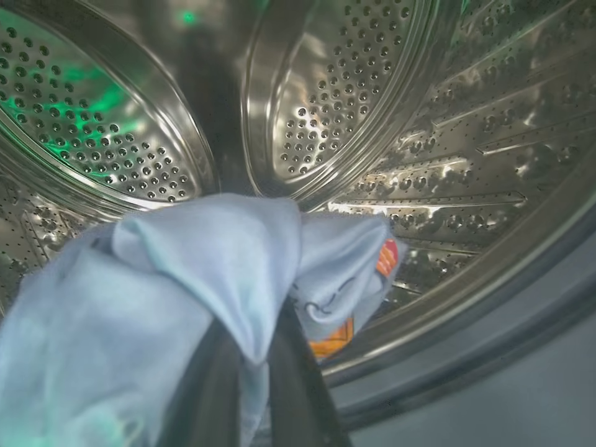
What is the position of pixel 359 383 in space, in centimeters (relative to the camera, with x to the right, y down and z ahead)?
(3.1, 8.1, 15.2)

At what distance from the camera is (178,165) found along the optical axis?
347 millimetres

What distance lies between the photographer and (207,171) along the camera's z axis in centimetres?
35.8

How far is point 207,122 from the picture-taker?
12.85 inches

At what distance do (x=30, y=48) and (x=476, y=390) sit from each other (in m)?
0.41

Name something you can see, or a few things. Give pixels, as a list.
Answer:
- clothes [144,292]

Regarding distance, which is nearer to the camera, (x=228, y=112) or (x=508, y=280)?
(x=508, y=280)

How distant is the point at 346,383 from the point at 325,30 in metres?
0.31

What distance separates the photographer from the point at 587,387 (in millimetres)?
102

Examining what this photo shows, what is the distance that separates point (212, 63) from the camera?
296mm

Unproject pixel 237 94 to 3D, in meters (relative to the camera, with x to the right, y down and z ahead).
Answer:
(-0.063, -0.135, 0.317)

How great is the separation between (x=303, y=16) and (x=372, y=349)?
0.969 feet

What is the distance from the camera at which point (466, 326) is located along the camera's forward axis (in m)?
0.14

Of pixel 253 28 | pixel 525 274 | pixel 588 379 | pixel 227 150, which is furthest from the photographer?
pixel 227 150

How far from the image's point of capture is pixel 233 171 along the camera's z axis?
0.36 metres

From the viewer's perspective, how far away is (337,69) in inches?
12.95

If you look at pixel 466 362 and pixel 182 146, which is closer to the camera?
pixel 466 362

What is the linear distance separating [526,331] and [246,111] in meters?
0.30
